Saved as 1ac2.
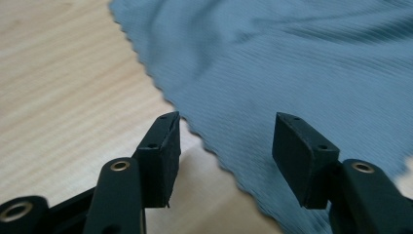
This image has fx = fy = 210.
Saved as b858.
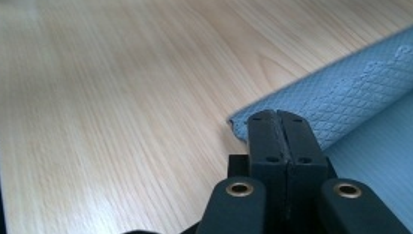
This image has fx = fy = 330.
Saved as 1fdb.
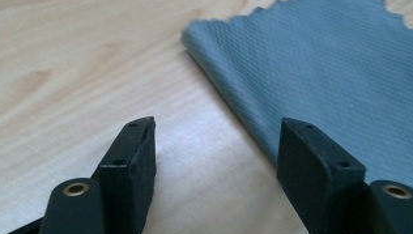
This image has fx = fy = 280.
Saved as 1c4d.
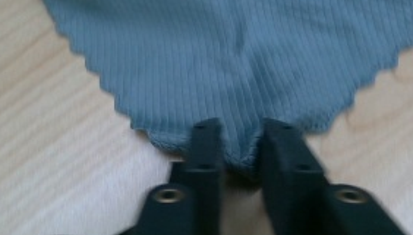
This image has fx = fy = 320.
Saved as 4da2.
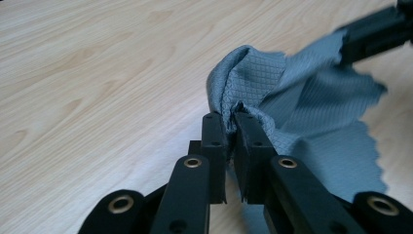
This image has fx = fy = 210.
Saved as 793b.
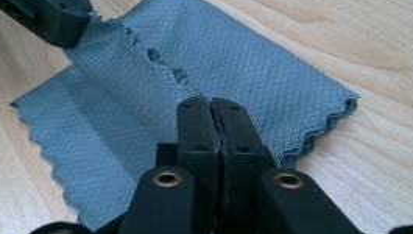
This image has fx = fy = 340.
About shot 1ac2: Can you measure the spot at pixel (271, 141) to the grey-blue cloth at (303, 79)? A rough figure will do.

5 cm.

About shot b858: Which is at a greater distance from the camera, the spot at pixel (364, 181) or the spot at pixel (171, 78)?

The spot at pixel (171, 78).

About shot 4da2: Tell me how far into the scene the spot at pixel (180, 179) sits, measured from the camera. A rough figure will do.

6 cm.

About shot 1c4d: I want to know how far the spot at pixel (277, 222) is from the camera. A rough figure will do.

8 cm.

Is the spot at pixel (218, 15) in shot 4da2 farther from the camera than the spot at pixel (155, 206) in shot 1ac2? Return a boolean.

True

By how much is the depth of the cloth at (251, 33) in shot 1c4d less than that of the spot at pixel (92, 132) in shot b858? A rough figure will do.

4 cm.

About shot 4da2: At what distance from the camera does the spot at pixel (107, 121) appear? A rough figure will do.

19 cm.

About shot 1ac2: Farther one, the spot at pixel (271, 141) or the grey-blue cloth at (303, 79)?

The grey-blue cloth at (303, 79).

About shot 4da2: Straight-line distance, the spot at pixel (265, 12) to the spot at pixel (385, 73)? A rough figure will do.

17 cm.

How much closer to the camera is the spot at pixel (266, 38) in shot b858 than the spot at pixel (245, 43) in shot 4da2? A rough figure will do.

6 cm.

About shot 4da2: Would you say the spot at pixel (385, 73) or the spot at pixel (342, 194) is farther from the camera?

The spot at pixel (385, 73).

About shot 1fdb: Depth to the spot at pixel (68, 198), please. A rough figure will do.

6 cm.

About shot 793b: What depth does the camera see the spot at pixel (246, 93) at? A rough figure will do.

15 cm.

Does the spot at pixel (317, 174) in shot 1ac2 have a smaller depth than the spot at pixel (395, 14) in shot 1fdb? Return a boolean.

True

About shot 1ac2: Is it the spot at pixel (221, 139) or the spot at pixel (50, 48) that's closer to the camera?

The spot at pixel (221, 139).

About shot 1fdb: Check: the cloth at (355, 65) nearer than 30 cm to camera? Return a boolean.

True

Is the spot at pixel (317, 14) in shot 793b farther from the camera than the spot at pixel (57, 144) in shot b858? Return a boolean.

True

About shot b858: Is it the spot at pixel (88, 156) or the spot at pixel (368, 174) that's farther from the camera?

The spot at pixel (88, 156).

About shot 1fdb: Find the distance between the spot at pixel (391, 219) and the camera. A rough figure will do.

6 cm.

